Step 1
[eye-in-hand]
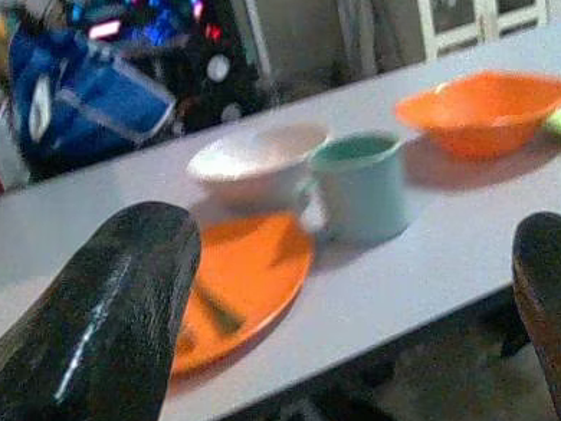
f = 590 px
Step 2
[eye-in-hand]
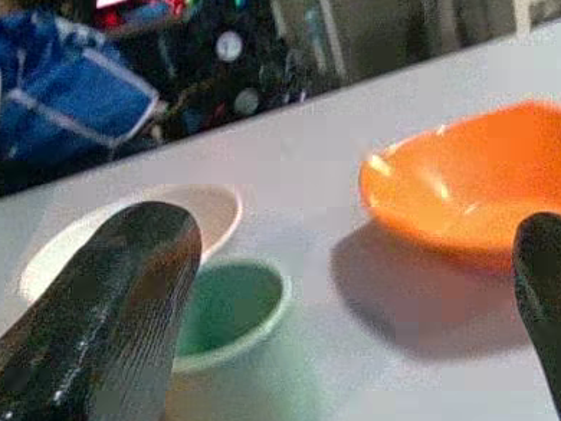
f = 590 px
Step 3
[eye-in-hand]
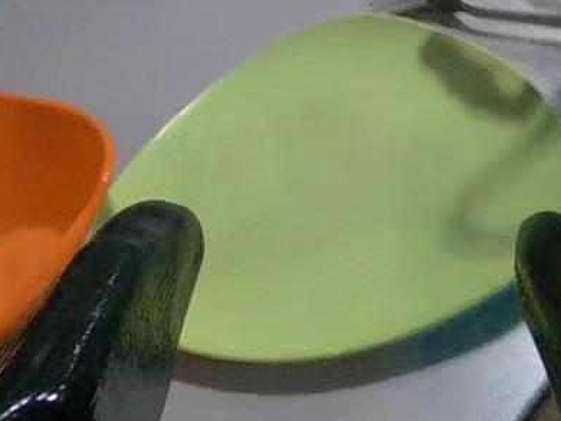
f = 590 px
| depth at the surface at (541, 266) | 9.0 centimetres |
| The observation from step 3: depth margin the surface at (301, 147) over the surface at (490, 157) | 5.2 centimetres |
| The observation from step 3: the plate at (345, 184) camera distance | 26.7 centimetres |
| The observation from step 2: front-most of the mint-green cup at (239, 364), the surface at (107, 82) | The mint-green cup at (239, 364) |
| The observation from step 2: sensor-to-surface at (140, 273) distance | 7.7 centimetres |
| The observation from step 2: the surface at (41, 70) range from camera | 87.2 centimetres |
